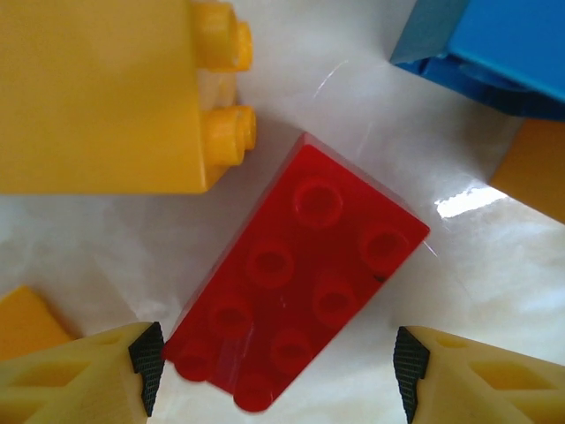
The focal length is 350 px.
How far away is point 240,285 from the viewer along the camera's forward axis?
0.076 meters

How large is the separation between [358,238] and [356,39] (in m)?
0.044

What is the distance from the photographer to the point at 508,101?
0.074 m

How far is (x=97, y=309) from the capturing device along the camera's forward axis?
10.5 cm

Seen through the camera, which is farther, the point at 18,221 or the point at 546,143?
the point at 18,221

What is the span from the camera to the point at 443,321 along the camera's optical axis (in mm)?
100

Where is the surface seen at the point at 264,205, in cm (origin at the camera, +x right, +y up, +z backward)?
(-0.2, 0.2, -7.0)

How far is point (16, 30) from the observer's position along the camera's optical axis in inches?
1.95

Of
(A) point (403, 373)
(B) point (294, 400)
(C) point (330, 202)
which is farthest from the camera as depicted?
(B) point (294, 400)

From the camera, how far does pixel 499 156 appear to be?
0.270ft

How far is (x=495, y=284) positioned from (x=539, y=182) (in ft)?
0.122

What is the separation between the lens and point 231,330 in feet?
0.248

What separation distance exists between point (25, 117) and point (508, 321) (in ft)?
0.406

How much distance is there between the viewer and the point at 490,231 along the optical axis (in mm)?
89

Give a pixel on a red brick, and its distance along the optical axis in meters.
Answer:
(300, 283), 0.075 meters

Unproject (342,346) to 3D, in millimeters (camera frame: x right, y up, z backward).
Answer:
(20, -40, -104)

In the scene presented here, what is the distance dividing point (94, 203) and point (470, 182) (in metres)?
0.098

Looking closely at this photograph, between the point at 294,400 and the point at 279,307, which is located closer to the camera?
the point at 279,307
